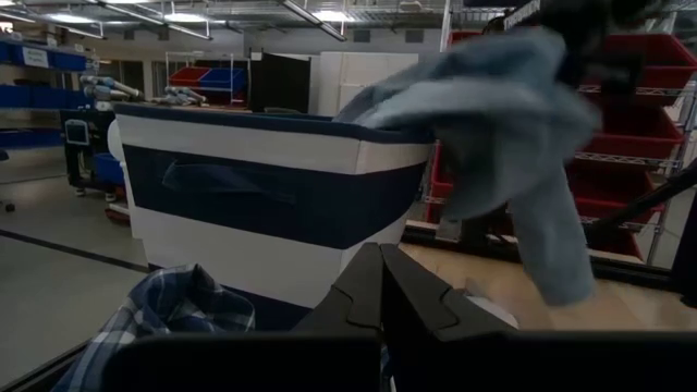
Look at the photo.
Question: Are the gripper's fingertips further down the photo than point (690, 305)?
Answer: No.

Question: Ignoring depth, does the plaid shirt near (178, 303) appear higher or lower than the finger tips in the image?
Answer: Lower.

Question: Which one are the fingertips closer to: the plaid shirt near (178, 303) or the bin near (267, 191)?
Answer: The plaid shirt.

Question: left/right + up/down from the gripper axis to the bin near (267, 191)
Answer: Left 8.0 cm, down 3.7 cm.

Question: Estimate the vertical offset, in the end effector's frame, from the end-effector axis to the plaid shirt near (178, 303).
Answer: Down 6.2 cm.

